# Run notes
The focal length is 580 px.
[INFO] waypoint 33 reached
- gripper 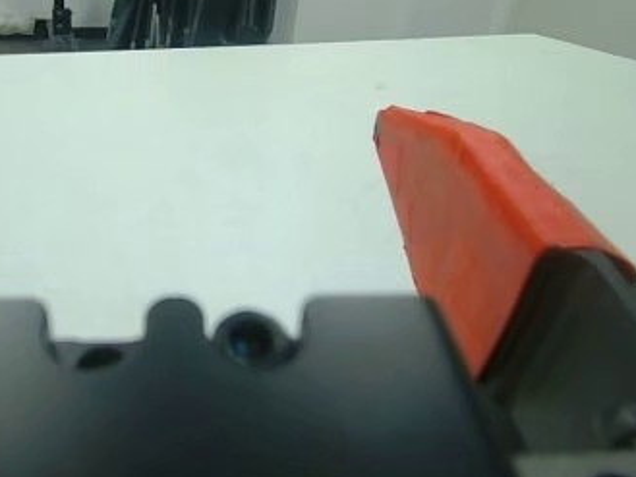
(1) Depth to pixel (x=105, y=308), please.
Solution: Around 9.5 inches.
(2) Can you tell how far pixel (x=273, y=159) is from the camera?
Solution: Around 16.7 inches.
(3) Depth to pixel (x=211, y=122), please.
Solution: Around 18.6 inches.
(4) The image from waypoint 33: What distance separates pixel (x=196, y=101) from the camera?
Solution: Around 20.5 inches.
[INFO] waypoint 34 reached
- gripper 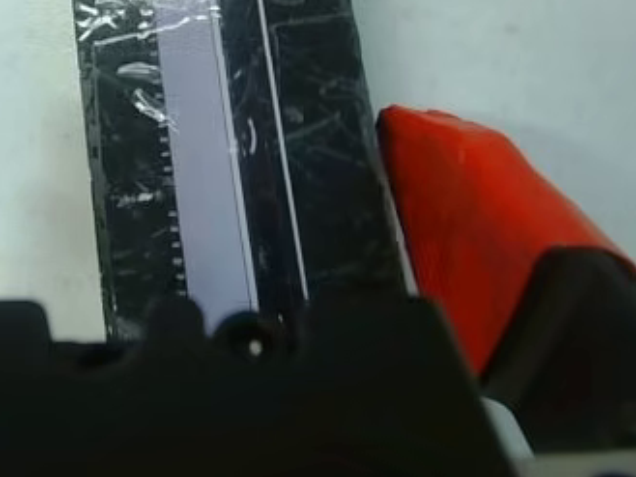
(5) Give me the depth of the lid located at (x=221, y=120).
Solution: Around 4.0 inches.
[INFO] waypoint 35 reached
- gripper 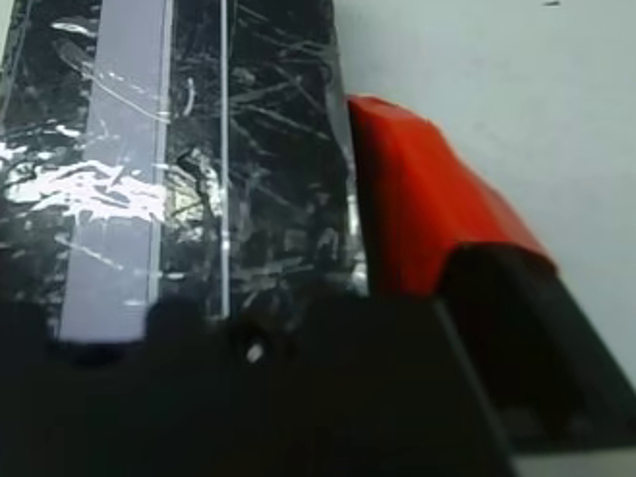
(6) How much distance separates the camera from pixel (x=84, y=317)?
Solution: Around 3.3 inches.
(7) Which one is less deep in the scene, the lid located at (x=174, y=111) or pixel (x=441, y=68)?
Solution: The lid located at (x=174, y=111).
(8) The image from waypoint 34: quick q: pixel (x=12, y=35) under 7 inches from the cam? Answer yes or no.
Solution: Yes.
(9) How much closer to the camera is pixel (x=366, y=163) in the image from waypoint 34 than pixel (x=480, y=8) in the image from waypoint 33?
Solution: 118.0 inches.
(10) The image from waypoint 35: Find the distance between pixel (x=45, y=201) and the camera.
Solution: Around 3.6 inches.
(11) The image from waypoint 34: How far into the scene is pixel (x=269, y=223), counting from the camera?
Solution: Around 4.0 inches.
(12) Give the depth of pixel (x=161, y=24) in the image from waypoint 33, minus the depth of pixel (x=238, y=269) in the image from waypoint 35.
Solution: 96.4 inches.
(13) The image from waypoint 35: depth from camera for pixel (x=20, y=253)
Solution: Around 3.4 inches.
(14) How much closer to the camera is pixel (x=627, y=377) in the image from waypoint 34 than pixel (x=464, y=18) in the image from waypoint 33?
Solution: 119.0 inches.
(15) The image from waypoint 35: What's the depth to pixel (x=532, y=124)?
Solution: Around 5.9 inches.
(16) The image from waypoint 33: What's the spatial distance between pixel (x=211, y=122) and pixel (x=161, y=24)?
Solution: Around 91.9 inches.
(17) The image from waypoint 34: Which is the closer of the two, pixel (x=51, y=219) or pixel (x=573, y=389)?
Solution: Pixel (x=573, y=389).
